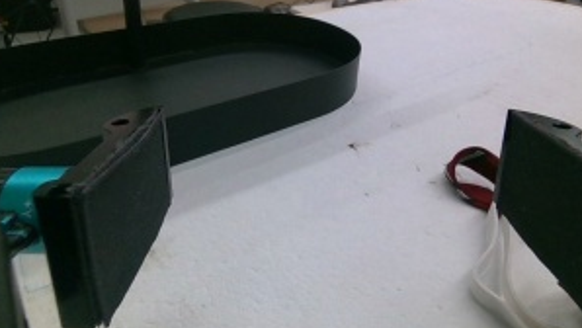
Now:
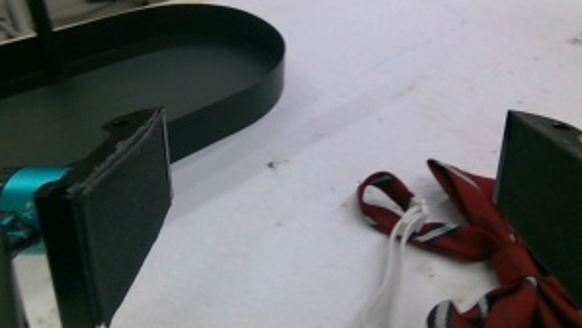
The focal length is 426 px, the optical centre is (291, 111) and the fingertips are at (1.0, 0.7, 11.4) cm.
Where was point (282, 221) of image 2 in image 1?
[369, 192]
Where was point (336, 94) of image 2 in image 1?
[411, 94]
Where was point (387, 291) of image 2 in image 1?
[493, 258]
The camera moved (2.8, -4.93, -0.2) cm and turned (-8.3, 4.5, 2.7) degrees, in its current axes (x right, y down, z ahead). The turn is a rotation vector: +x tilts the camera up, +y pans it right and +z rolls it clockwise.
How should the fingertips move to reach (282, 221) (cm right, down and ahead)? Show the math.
Same point in image 1: (369, 192)
Lens distortion: small
Corrected for the turn = (369, 192) rotated by (8.3, -4.5, -2.7) degrees = (336, 126)
Shift in y = 126 - 221 = -95 px
Pixels from centre = 126 - 111 = 15 px
Depth = (focal length * move down - pixels from centre * move ahead) / shift = (426 * (-4.93) - 15 * (-0.2)) / (-95) = (-2100.18 - (-3)) / (-95) = -2097.18 / (-95) = 22.1 cm
Right of the camera = (x - centre x) * depth / focal length = (282 - 291) * 22.1 / 426 = -0.5 cm
Down from the camera = (y - centre y) * depth / focal length = (221 - 111) * 22.1 / 426 = 5.7 cm
From the fingertips = (right, down, depth) - fingertips = (-0.5, 5.7, 22.1) - (1.0, 0.7, 11.4) = (-1.5, 5.0, 10.7) cm
Is that point where the fingertips would close? no
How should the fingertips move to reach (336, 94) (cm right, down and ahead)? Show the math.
Same point in image 1: (411, 94)
Lens distortion: small
Corrected for the turn = (411, 94) rotated by (8.3, -4.5, -2.7) degrees = (375, 27)
Shift in y = 27 - 94 = -67 px
Pixels from centre = 27 - 111 = -84 px
Depth = (focal length * move down - pixels from centre * move ahead) / shift = (426 * (-4.93) - (-84) * (-0.2)) / (-67) = (-2100.18 - 16.8) / (-67) = -2116.98 / (-67) = 31.6 cm
Right of the camera = (x - centre x) * depth / focal length = (336 - 291) * 31.6 / 426 = 3.3 cm
Down from the camera = (y - centre y) * depth / focal length = (94 - 111) * 31.6 / 426 = -1.3 cm
From the fingertips = (right, down, depth) - fingertips = (3.3, -1.3, 31.6) - (1.0, 0.7, 11.4) = (2.3, -2.0, 20.2) cm
Is that point where the fingertips would close? no
